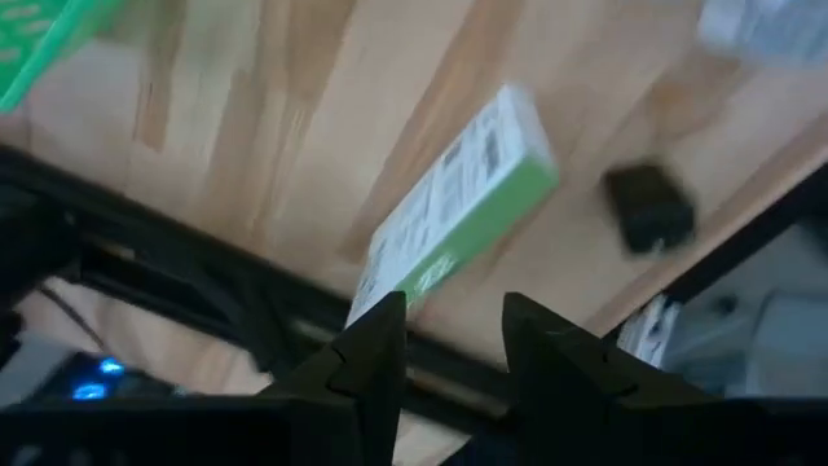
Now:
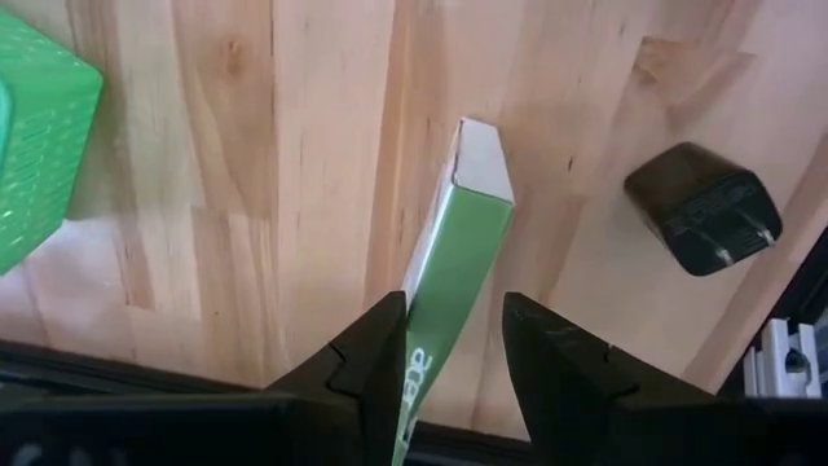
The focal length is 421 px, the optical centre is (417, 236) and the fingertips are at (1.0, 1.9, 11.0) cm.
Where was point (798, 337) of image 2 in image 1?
[668, 311]
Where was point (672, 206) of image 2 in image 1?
[638, 203]
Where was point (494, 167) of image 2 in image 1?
[540, 142]
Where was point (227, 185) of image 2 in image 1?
[279, 59]
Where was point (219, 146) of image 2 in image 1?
[284, 23]
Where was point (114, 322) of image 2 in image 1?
[112, 150]
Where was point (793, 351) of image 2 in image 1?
[660, 321]
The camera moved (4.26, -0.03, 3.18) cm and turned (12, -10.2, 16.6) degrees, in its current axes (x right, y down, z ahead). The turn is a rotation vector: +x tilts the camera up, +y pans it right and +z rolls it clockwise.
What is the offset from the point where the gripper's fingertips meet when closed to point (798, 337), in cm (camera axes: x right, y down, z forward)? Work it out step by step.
Same point in image 1: (668, 311)
Lens distortion: small
With the camera's turn undone = (668, 311) rotated by (-12, 10.2, -16.6) degrees = (826, 320)
Disparity in x = 826 - 798 = 28 px
Pixels from centre = 826 - 417 = 409 px
Depth = (focal length * move right - pixels from centre * move ahead) / disparity = (421 * 4.26 - 409 * 3.18) / 28 = (1793.46 - 1300.62) / 28 = 492.84 / 28 = 17.6 cm
Right of the camera ~ 16.2 cm
Down from the camera ~ 4.2 cm
Offset = (right, down, depth) - fingertips = (16.2, 4.2, 17.6) - (1.0, 1.9, 11.0) = (15.2, 2.3, 6.6) cm
Is that point where the fingertips would close? no
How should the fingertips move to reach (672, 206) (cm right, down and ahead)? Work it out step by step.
Same point in image 1: (638, 203)
Lens distortion: small
With the camera's turn undone = (638, 203) rotated by (-12, 10.2, -16.6) degrees = (732, 211)
Disparity in x = 732 - 672 = 60 px
Pixels from centre = 732 - 417 = 315 px
Depth = (focal length * move right - pixels from centre * move ahead) / disparity = (421 * 4.26 - 315 * 3.18) / 60 = (1793.46 - 1001.7) / 60 = 791.76 / 60 = 13.2 cm
Right of the camera = (x - centre x) * depth / focal length = (672 - 417) * 13.2 / 421 = 8.0 cm
Down from the camera = (y - centre y) * depth / focal length = (206 - 236) * 13.2 / 421 = -0.9 cm
Offset = (right, down, depth) - fingertips = (8.0, -0.9, 13.2) - (1.0, 1.9, 11.0) = (7.0, -2.8, 2.2) cm
Is that point where the fingertips would close? no
